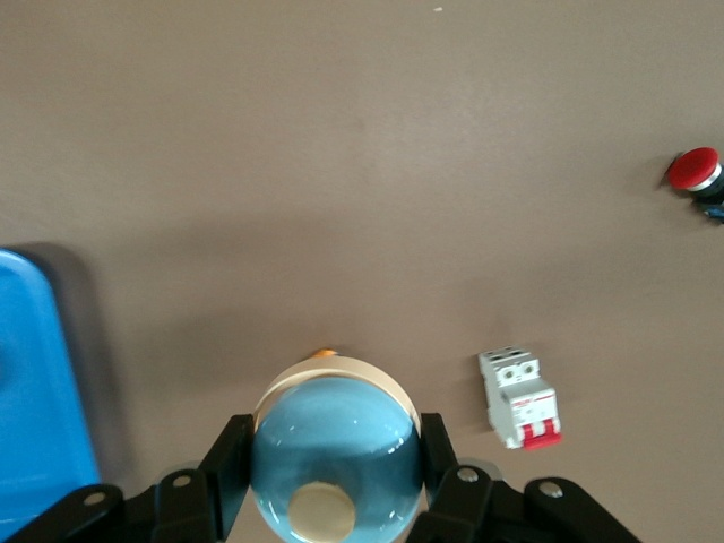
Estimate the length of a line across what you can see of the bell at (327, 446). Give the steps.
Real size ~ 5.3 cm
Opposite edges: (252, 446), (420, 446)
Size in the image = 420 - 252 = 168 px
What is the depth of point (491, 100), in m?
0.36
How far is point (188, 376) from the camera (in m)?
0.38
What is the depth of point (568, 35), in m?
0.35
